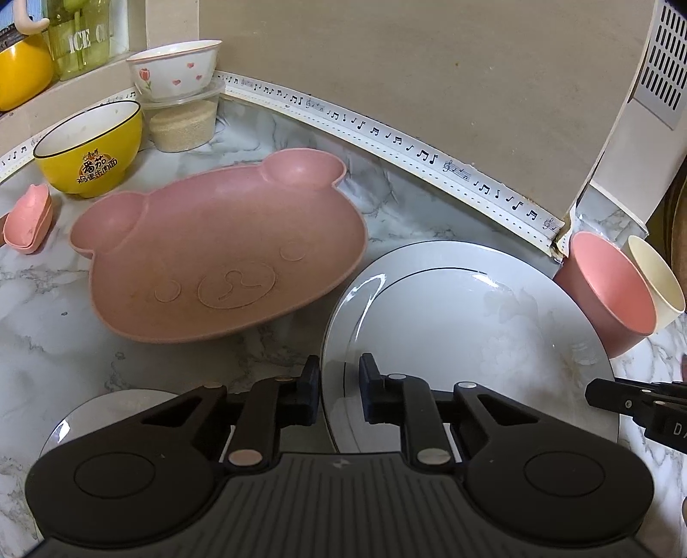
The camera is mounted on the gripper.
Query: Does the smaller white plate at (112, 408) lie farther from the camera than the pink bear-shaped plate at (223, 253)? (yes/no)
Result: no
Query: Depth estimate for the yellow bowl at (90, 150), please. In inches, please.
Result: 8.0 in
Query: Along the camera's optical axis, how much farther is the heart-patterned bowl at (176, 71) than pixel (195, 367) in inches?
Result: 2.7 in
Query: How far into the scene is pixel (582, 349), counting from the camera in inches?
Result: 6.9 in
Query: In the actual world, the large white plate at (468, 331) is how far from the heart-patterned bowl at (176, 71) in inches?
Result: 13.9 in
